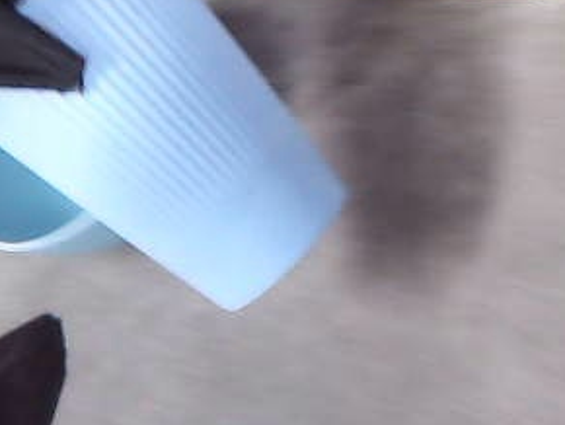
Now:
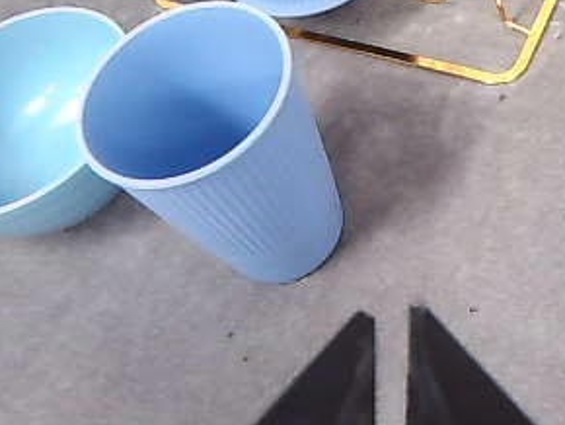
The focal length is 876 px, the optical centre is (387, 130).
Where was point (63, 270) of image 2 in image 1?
[148, 276]
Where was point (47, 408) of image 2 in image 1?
[157, 422]
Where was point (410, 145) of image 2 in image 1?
[480, 79]
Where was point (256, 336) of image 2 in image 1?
[351, 316]
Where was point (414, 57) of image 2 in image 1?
out of view
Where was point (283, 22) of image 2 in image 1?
out of view
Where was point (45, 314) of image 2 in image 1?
[139, 325]
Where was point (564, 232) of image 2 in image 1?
out of view
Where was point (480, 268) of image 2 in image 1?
out of view
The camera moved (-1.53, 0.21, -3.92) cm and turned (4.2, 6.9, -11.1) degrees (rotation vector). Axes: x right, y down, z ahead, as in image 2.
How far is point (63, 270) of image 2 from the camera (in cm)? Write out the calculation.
In image 1: (148, 276)
Lens distortion: small
Corrected for the turn = (148, 276) rotated by (-4.2, -6.9, 11.1) degrees = (-5, 288)
Parallax in x = -5 - 63 = -68 px
Pixels from centre = -5 - 387 = -392 px
Depth = (focal length · move right - pixels from centre · move ahead) / parallax = (876 · (-1.53) - (-392) · (-3.92)) / (-68) = (-1340.28 - 1536.64) / (-68) = -2876.92 / (-68) = 42.3 cm
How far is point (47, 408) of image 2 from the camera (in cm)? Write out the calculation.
In image 1: (157, 422)
Lens distortion: small
Corrected for the turn = (157, 422) rotated by (-4.2, -6.9, 11.1) degrees = (-31, 445)
Parallax in x = -31 - 47 = -78 px
Pixels from centre = -31 - 387 = -418 px
Depth = (focal length · move right - pixels from centre · move ahead) / parallax = (876 · (-1.53) - (-418) · (-3.92)) / (-78) = (-1340.28 - 1638.56) / (-78) = -2978.84 / (-78) = 38.2 cm
